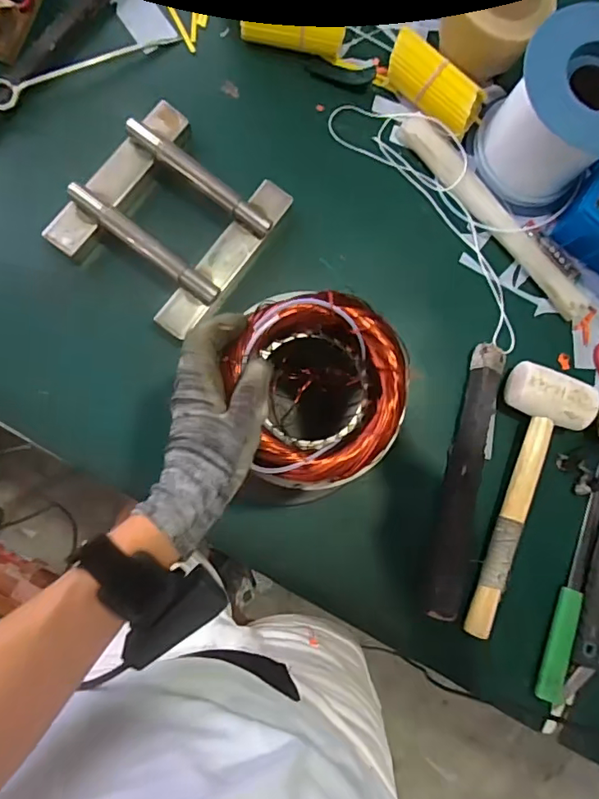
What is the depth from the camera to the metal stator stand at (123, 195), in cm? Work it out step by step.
Edge pixels: (102, 165), (245, 273)
Actual size across the view: about 18.8 cm
Size in pixels = sqrt((245 - 102)^2 + (273 - 165)^2) = 179 px
Focal length: about 520 px
Depth = focal length * actual size / size in pixels = 520 * 18.8 / 179 = 54.6 cm
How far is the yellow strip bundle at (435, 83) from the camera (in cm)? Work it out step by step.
Edge pixels: (391, 52), (476, 118)
Actual size across the view: about 12.5 cm
Size in pixels = sqrt((476 - 391)^2 + (118 - 52)^2) = 108 px
Depth = focal length * actual size / size in pixels = 520 * 12.5 / 108 = 60.2 cm
